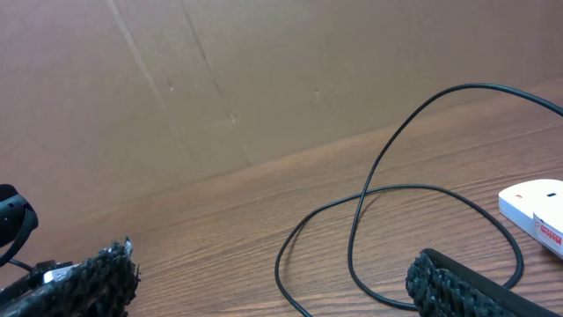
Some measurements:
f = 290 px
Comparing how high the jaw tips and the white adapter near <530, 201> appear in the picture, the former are lower.
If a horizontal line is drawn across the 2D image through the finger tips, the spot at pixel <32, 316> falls below it.
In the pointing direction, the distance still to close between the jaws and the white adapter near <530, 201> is 16.6 cm.
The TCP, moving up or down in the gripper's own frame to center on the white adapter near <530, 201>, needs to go 8.4 cm down.
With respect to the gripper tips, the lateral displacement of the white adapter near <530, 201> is 24.7 cm right.
